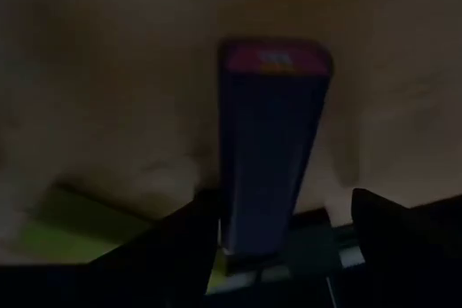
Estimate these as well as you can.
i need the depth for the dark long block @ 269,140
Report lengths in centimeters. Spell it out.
seven centimetres

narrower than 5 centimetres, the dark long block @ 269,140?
yes

